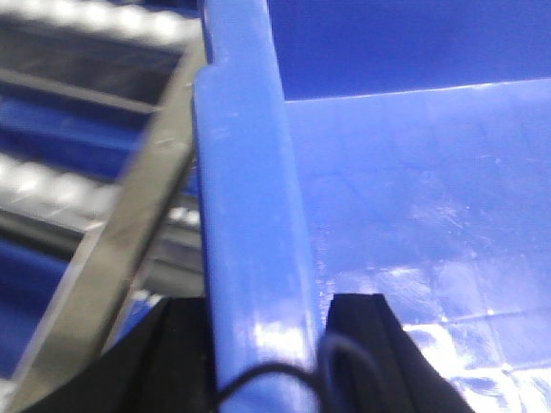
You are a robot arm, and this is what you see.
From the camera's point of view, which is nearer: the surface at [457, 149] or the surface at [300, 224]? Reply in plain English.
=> Looking at the surface at [457, 149] and the surface at [300, 224], what sits nearer the lens is the surface at [300, 224].
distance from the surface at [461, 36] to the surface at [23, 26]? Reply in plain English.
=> The 3D distance between the surface at [461, 36] and the surface at [23, 26] comes to 0.438 metres.
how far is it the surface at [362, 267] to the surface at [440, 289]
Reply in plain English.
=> The Euclidean distance from the surface at [362, 267] to the surface at [440, 289] measures 0.042 metres.
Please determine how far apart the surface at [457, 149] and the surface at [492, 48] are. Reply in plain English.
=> Going straight from the surface at [457, 149] to the surface at [492, 48] covers 0.061 metres.
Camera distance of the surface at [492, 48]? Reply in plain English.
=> Relative to the camera, the surface at [492, 48] sits at a depth of 0.275 metres.
